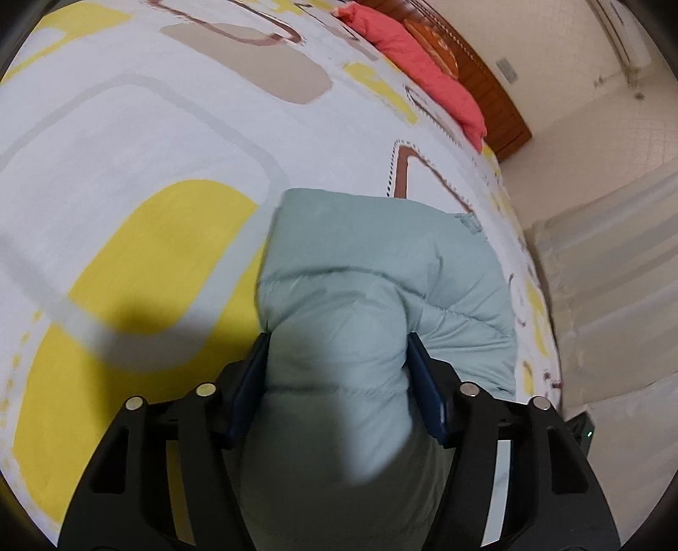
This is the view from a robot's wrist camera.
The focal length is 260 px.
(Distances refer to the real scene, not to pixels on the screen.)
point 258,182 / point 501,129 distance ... 1.776 m.
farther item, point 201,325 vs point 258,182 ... Point 258,182.
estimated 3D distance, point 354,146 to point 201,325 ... 0.225 m.
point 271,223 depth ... 0.146 m.
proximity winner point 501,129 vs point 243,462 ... Point 243,462.
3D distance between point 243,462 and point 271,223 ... 0.124 m.
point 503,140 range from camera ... 1.296 m.
